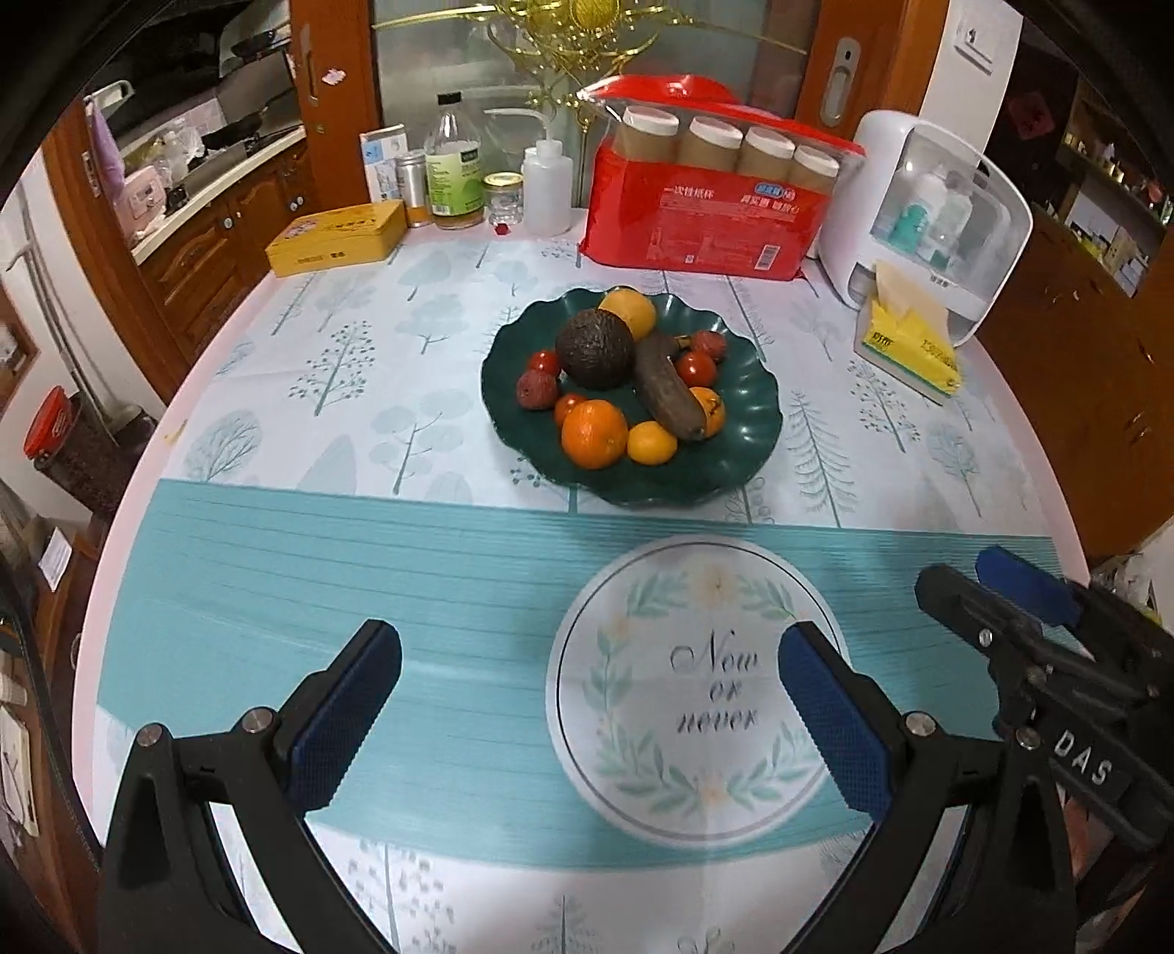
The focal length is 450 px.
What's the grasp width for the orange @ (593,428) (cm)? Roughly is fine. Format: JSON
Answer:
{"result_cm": 4}
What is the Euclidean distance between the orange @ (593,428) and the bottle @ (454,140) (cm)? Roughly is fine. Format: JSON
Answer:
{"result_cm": 45}
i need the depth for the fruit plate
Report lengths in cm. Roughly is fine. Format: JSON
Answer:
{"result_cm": 32}
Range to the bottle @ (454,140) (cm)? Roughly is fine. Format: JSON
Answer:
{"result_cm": 41}
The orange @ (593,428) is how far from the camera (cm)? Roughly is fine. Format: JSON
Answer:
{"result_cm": 29}
